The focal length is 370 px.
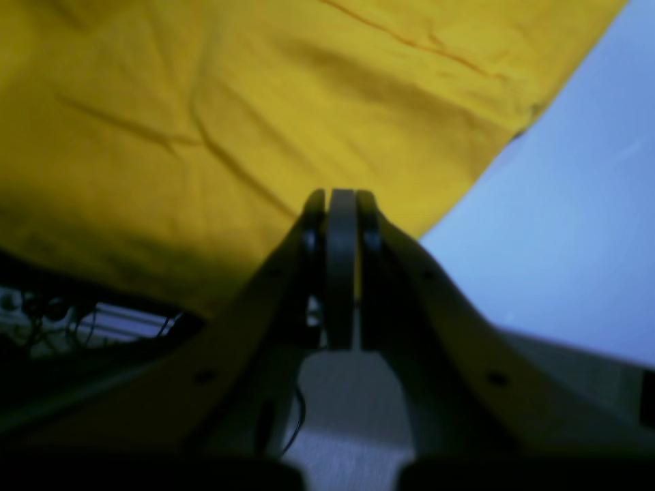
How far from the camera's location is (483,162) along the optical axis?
15.3cm

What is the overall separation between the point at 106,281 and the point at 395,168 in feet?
0.390

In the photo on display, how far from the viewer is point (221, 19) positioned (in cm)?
15.2

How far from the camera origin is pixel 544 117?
0.167 metres

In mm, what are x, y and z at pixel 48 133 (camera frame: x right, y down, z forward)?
(-100, -40, 140)

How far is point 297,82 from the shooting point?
0.151m

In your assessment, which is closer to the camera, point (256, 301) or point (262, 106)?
point (256, 301)

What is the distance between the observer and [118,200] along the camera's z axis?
0.456 ft

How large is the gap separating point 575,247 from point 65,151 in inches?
8.19

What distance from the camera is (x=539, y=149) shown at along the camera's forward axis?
0.165 m

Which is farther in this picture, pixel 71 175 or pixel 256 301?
pixel 71 175

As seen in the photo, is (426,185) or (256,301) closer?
(256,301)

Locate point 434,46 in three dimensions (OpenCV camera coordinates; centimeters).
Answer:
(4.7, -8.7, 16.1)

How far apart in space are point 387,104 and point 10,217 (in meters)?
0.146

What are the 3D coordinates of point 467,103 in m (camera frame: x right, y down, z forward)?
(0.058, -0.059, 0.152)

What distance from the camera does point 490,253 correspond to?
0.508 ft

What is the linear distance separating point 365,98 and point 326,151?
28 millimetres

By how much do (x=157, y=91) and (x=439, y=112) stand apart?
0.363ft

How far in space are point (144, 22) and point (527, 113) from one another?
6.31 inches

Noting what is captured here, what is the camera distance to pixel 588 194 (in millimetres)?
164

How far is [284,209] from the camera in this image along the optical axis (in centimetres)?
14.2
